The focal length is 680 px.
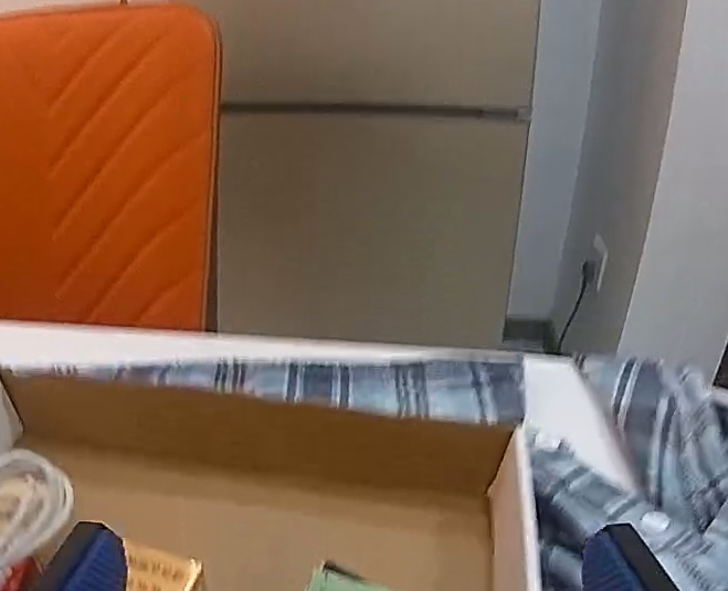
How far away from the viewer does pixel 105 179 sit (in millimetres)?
545

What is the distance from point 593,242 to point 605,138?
0.22 metres

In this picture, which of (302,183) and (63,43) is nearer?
(63,43)

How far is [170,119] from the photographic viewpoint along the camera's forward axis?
1.672 feet

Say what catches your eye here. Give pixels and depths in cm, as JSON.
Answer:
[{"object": "plaid shirt", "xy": [665, 486], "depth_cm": 28.4}]

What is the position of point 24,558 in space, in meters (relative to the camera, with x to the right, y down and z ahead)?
(-0.121, 0.091, 0.206)

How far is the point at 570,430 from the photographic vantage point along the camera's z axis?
333 millimetres

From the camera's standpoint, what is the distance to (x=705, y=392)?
31.9cm

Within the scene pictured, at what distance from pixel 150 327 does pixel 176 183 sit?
12.3 centimetres

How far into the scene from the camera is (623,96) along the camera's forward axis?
1.19m

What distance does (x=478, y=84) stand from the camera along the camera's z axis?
0.91 m

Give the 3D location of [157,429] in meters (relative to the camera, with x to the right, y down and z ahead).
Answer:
(-0.090, 0.058, 0.283)

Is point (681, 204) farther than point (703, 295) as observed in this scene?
No

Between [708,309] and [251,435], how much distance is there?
1110 mm

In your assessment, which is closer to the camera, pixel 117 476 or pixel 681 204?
pixel 117 476

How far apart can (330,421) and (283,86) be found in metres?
0.74

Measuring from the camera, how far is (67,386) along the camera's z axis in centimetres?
27.9

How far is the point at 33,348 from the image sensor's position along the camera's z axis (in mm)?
375
